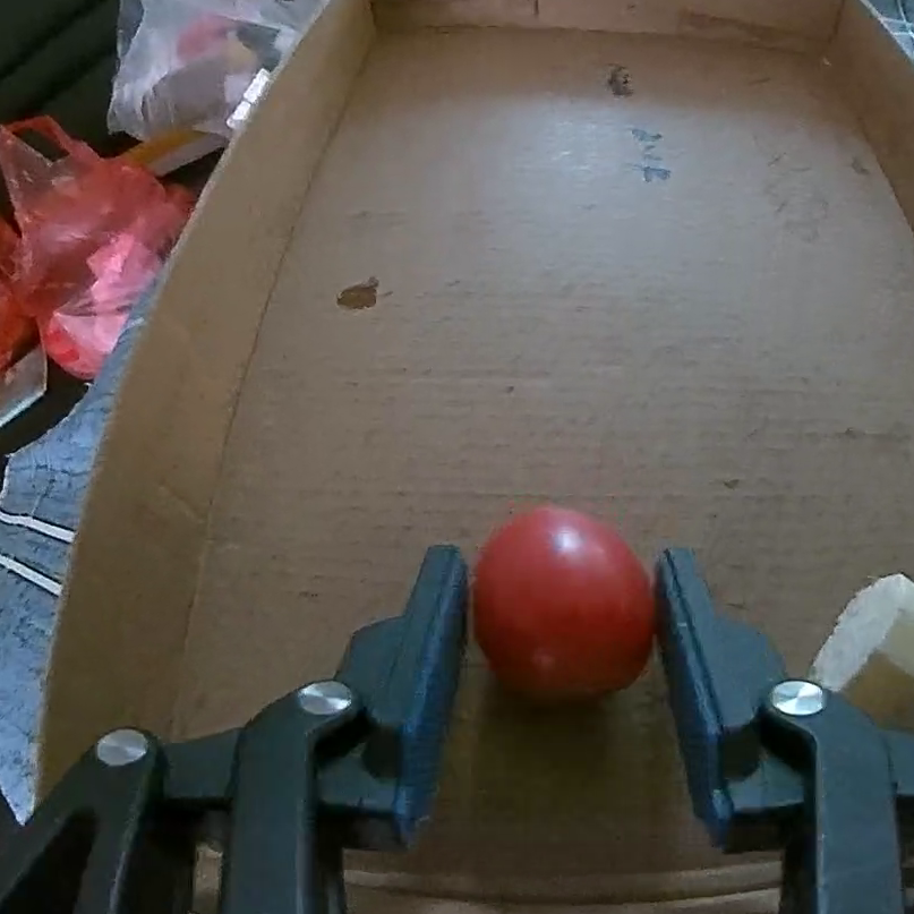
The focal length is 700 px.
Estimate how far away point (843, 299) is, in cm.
18.1
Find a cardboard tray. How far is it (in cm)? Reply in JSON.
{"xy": [614, 344], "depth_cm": 16.9}
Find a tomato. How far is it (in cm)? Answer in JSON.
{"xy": [562, 603], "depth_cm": 10.0}
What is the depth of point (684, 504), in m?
0.146
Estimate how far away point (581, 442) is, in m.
0.154
